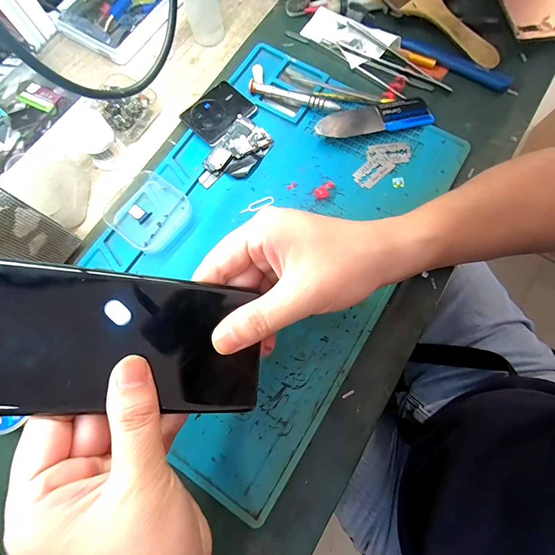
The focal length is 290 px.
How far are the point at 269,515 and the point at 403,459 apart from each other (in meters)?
0.283

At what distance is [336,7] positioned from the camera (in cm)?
32.3

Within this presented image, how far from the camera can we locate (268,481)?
8.67 inches

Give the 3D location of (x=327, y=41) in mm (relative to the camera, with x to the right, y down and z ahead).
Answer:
(55, -257, 320)

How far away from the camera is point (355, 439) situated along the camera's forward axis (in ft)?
0.752

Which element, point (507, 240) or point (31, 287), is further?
point (507, 240)

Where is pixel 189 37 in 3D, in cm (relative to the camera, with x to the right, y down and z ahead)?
(-10.0, -27.2, 33.3)

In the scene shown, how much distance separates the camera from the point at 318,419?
230 mm

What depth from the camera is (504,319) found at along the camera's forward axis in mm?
473

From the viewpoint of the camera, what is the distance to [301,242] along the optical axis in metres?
0.163

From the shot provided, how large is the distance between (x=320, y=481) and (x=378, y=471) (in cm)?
25.7

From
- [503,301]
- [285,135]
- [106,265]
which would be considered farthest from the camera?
[503,301]

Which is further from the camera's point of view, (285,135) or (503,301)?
(503,301)

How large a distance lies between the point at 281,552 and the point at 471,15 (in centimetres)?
55.0

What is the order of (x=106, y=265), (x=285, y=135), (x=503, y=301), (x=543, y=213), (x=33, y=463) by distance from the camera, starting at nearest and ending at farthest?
(x=33, y=463)
(x=543, y=213)
(x=106, y=265)
(x=285, y=135)
(x=503, y=301)

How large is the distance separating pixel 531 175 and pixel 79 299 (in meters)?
0.306

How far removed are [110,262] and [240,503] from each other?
222 millimetres

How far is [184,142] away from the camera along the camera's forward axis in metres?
0.294

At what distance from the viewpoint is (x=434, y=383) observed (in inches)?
18.65

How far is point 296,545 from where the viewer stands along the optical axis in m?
0.213

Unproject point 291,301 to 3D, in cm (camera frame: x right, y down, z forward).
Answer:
(0.7, 1.3, 15.9)

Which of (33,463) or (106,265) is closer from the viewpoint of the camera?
(33,463)

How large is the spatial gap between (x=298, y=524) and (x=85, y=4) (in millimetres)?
562
